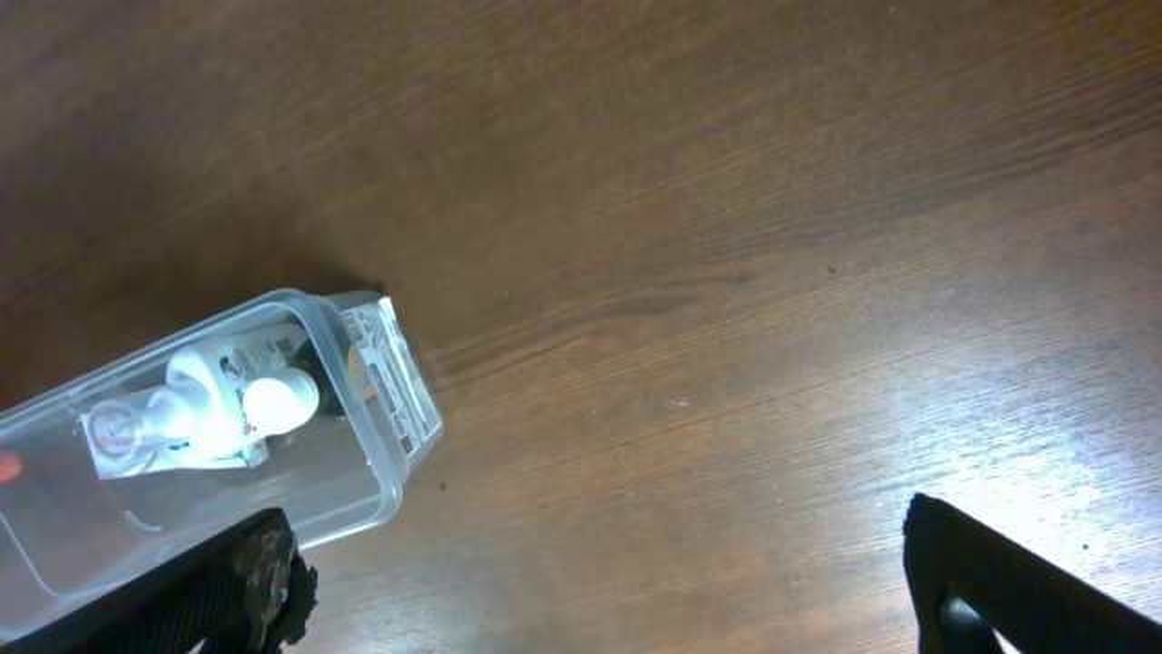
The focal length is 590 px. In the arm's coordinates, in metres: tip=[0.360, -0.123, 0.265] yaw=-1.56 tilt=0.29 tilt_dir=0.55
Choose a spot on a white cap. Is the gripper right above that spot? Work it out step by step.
White cap: pixel (280, 398)
Spot straight below the gripper: (647, 304)
Offset right in the picture: about -0.171 m
Offset up in the picture: about -0.036 m
Picture right, in the arm's axes = (cos(yaw), sin(yaw)) = (cos(-1.56), sin(-1.56)) = (0.011, -1.000)
Picture up, in the arm's axes = (-sin(yaw), cos(yaw)) = (1.000, 0.011)
Move = offset right * picture right + offset up * picture up = -0.171 * (0.011, -1.000) + (-0.036) * (1.000, 0.011) = (-0.038, 0.171) m
Goal = tip + move = (0.360, -0.123) + (-0.038, 0.171) = (0.322, 0.048) m
Distance to move = sqrt((-0.038)^2 + 0.171^2) = 0.175 m
Lined up (within 0.02 m)? 0.175 >= 0.02, so no
